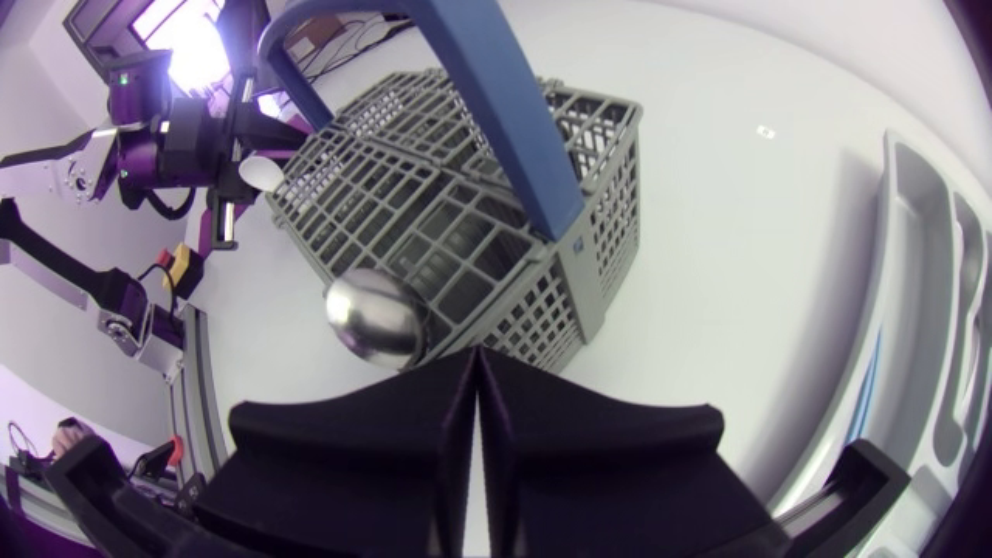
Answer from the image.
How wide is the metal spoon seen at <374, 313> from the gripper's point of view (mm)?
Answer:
About 33 millimeters across.
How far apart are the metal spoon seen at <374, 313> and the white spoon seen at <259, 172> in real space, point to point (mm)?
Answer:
~192 millimeters
